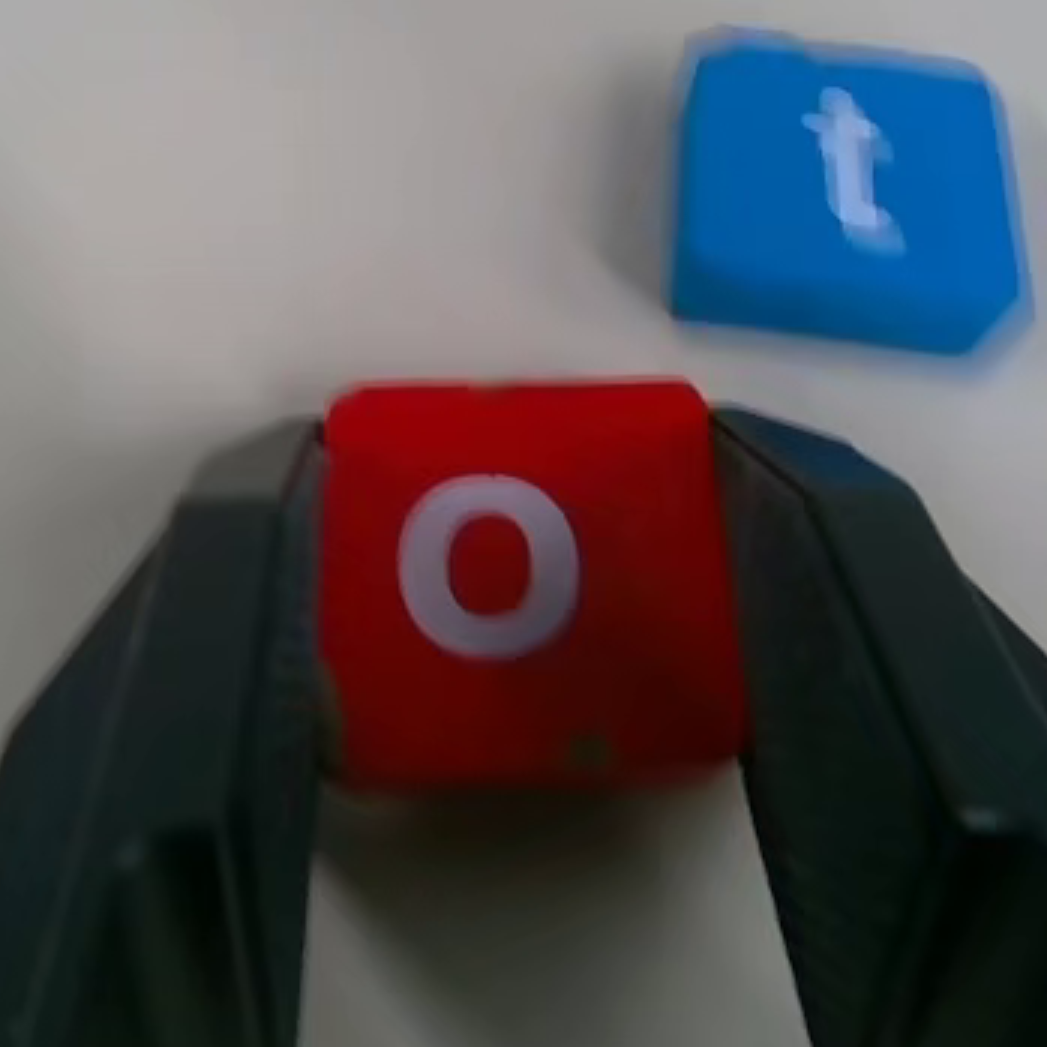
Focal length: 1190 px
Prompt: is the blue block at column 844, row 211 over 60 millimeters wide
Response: Nope.

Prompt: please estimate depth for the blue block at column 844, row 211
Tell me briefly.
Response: Approximately 111 millimeters.

